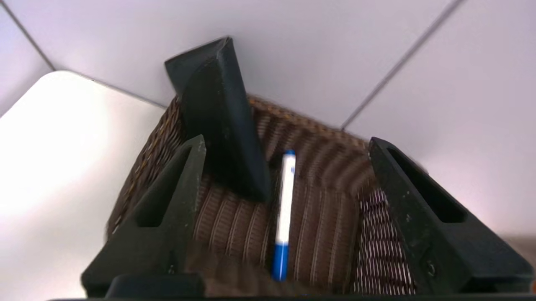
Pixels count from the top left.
Find the depth of the blue cap.
(A) 683 millimetres
(B) 66 millimetres
(C) 144 millimetres
(D) 314 millimetres
D
I'd like the real length of the black pouch, please.
(A) 385 millimetres
(B) 248 millimetres
(C) 103 millimetres
(D) 160 millimetres
D
How broad is the black pouch?
(A) 73 millimetres
(B) 308 millimetres
(C) 150 millimetres
(D) 36 millimetres
A
